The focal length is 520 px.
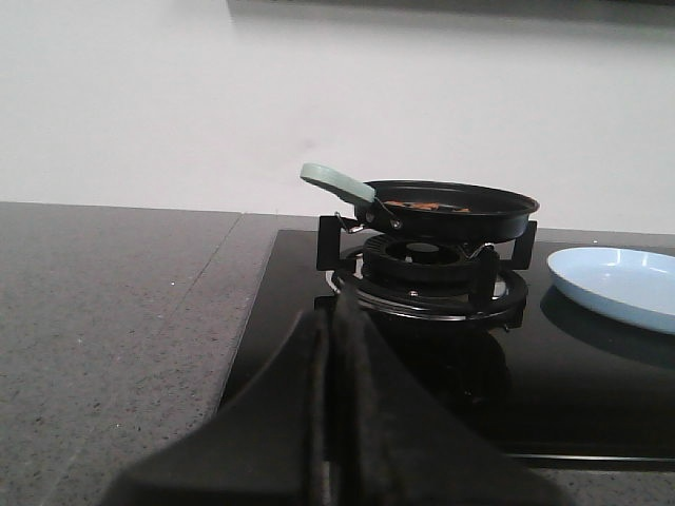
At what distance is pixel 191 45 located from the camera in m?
0.681

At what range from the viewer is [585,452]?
265 mm

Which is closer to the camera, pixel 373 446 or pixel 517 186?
pixel 373 446

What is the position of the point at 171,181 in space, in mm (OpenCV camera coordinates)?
(-235, -67, 731)

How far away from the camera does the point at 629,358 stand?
0.365m

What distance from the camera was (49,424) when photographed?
27.0cm

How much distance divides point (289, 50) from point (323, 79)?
0.189 ft

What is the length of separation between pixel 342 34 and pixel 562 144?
13.48 inches

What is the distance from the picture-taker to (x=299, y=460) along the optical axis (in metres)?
0.061

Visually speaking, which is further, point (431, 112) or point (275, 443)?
point (431, 112)

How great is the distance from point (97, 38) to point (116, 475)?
1.969 ft

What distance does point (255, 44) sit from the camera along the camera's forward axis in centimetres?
68.3

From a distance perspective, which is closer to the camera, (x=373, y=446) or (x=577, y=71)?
(x=373, y=446)

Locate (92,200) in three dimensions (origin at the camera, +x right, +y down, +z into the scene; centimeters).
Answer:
(-34.8, -4.1, 73.6)

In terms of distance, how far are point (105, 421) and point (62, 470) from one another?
0.038 m

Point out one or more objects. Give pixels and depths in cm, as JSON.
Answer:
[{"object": "plate", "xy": [617, 286], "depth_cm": 50.8}, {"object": "pale green handle", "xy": [335, 182], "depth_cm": 34.9}]

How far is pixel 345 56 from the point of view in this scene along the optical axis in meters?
0.690

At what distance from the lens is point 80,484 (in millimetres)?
231
